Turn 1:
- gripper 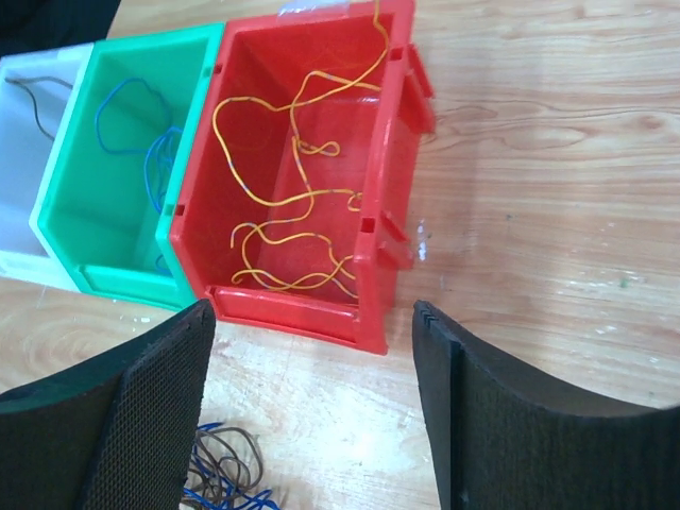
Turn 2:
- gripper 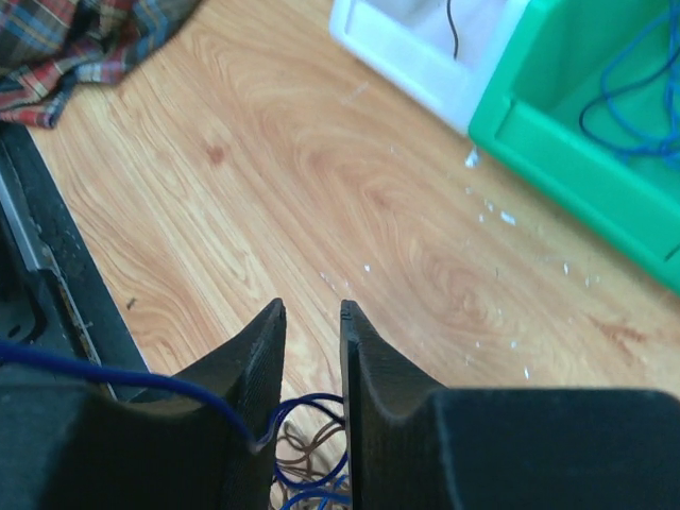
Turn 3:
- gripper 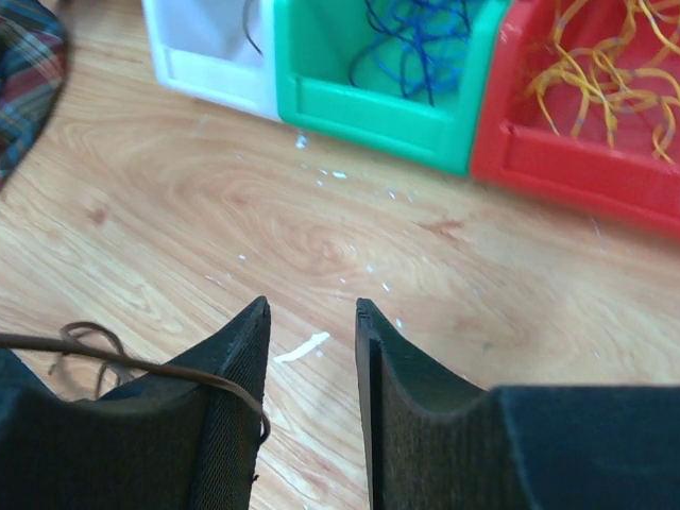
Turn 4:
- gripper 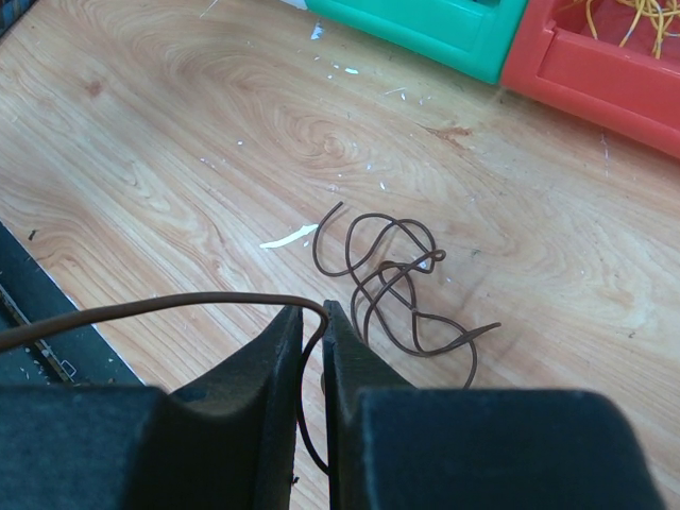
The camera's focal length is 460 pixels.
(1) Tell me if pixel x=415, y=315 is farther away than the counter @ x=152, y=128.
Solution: no
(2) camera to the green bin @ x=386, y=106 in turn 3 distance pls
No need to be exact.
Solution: The z-distance from the camera to the green bin @ x=386, y=106 in turn 3 is 231 millimetres.
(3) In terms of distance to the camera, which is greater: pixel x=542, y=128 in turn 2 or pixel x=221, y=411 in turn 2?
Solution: Depth comparison of pixel x=542, y=128 in turn 2 and pixel x=221, y=411 in turn 2: the farther is pixel x=542, y=128 in turn 2.
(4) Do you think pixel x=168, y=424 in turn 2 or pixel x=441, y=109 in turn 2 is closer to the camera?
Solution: The nearer to the camera, of pixel x=168, y=424 in turn 2 and pixel x=441, y=109 in turn 2, is pixel x=168, y=424 in turn 2.
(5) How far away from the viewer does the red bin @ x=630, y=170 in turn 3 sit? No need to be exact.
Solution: The distance between the lens and the red bin @ x=630, y=170 in turn 3 is 179 millimetres.
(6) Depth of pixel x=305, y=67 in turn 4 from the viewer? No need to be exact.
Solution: Measured from the camera, pixel x=305, y=67 in turn 4 is 279 millimetres away.
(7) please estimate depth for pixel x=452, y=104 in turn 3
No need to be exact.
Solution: Looking through the camera, pixel x=452, y=104 in turn 3 is about 265 millimetres away.
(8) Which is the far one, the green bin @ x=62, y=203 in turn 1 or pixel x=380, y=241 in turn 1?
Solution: Between the green bin @ x=62, y=203 in turn 1 and pixel x=380, y=241 in turn 1, the more distant from the lens is the green bin @ x=62, y=203 in turn 1.
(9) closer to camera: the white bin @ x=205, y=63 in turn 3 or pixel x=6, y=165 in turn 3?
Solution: Between the white bin @ x=205, y=63 in turn 3 and pixel x=6, y=165 in turn 3, the lens is nearest to the white bin @ x=205, y=63 in turn 3.
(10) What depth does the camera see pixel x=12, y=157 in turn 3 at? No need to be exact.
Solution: Looking through the camera, pixel x=12, y=157 in turn 3 is about 410 millimetres away.
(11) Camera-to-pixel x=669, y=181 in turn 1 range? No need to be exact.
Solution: By my estimate, pixel x=669, y=181 in turn 1 is 234 millimetres from the camera.
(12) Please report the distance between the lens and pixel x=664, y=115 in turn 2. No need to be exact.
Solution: From where the picture was taken, pixel x=664, y=115 in turn 2 is about 231 millimetres away.
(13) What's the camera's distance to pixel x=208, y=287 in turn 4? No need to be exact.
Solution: In camera coordinates, pixel x=208, y=287 in turn 4 has a depth of 250 millimetres.
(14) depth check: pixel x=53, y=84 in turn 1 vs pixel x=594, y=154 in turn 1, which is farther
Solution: For pixel x=53, y=84 in turn 1 versus pixel x=594, y=154 in turn 1, the deeper object is pixel x=53, y=84 in turn 1.
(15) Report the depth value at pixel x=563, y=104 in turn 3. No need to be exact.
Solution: Seen from the camera, pixel x=563, y=104 in turn 3 lies at a depth of 213 millimetres.
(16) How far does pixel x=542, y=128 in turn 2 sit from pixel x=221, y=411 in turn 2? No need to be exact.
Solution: In the real scene, pixel x=221, y=411 in turn 2 and pixel x=542, y=128 in turn 2 are separated by 193 millimetres, point to point.
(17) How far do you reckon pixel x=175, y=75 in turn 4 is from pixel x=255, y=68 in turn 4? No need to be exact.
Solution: The estimated distance from pixel x=255, y=68 in turn 4 to pixel x=175, y=75 in turn 4 is 62 millimetres.
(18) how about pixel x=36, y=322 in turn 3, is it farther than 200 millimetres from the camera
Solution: yes
